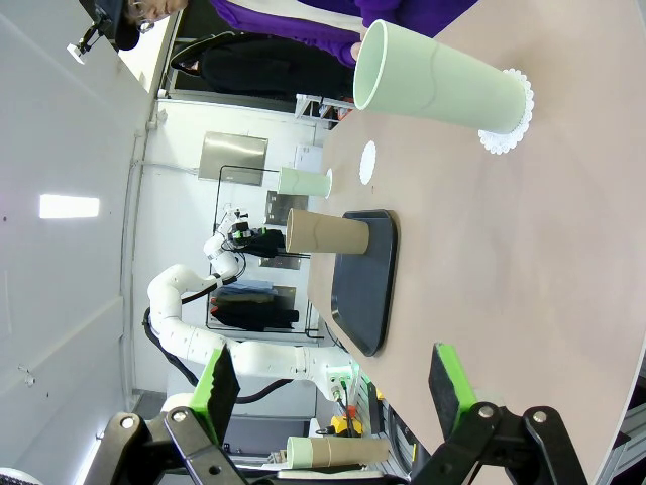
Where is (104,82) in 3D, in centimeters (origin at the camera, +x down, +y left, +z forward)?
(-158.9, 210.1, 272.7)

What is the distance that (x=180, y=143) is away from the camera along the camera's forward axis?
427.3cm

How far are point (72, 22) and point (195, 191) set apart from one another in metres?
2.649

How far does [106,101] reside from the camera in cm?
287.2

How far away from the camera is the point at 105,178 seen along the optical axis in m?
3.166

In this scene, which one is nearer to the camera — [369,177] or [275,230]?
[369,177]

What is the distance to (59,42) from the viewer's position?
180.0 centimetres

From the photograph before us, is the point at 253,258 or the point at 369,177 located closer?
the point at 369,177

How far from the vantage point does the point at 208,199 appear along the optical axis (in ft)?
14.278

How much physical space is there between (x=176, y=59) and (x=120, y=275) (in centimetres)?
268.0

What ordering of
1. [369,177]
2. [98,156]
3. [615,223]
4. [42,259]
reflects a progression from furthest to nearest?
[98,156] > [42,259] > [369,177] > [615,223]

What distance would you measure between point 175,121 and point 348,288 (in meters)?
4.361

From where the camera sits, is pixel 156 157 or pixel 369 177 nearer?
pixel 369 177

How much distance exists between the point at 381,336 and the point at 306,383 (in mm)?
4280

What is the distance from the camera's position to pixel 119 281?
3.817m

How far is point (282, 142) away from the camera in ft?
14.885

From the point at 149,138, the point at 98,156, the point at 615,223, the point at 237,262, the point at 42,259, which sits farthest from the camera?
the point at 149,138

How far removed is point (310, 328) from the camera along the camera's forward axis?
4505 mm

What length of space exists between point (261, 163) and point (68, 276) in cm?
270.2

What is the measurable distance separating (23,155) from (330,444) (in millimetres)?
2449

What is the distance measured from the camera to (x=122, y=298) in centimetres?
391.7

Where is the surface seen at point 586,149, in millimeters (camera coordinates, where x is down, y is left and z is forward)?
(-82, -206, 233)

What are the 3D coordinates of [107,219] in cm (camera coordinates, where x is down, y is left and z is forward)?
(-33.6, 230.0, 333.2)
